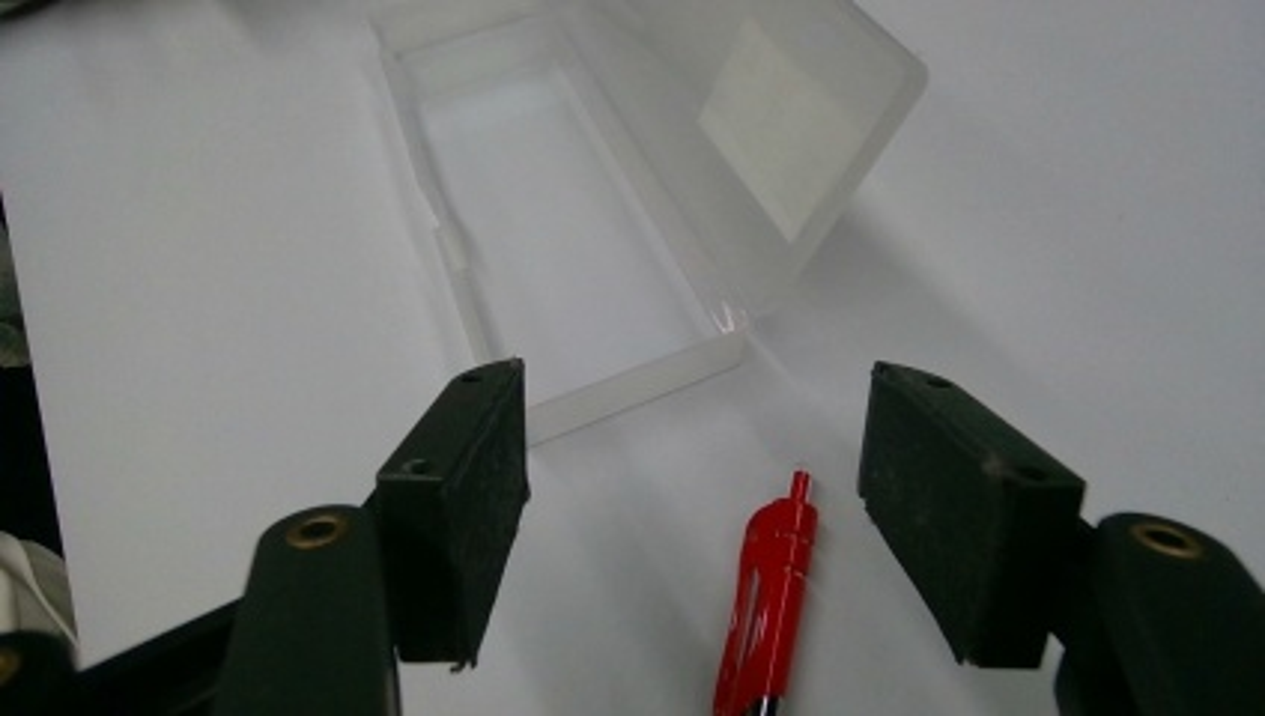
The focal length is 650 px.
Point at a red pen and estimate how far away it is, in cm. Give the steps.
Pixel: (753, 678)
Edge pixels: (737, 589), (802, 601)
Size in the image = √((802 - 737)² + (601 - 589)²) = 66 px
True size ≈ 1.4 cm
Depth = focal length × true size / size in the image = 650 × 1.4 / 66 = 13.8 cm
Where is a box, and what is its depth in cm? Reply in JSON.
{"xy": [648, 138], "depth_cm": 24.4}
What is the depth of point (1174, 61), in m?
0.244
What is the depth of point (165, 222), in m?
0.242
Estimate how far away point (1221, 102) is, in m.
0.230
